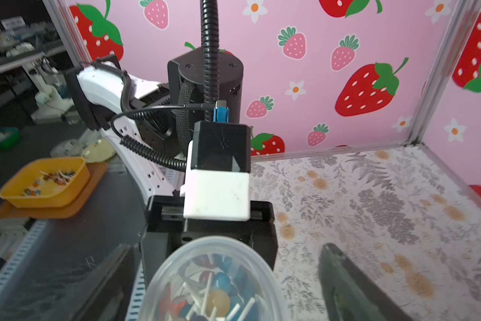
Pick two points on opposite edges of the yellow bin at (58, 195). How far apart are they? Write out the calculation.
True size ≈ 26.3 cm
Edges: (4, 185), (88, 181)
Size in the image = sqrt((88 - 4)^2 + (185 - 181)^2) = 84 px
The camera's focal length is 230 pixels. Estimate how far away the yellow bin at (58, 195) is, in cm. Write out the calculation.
Depth = focal length * true size / size in the image = 230 * 26.3 / 84 = 72.0 cm
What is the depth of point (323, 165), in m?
0.739
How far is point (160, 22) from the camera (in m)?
0.617
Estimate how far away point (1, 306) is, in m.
0.527
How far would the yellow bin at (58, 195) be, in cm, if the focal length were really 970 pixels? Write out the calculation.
Depth = focal length * true size / size in the image = 970 * 26.3 / 84 = 303.7 cm
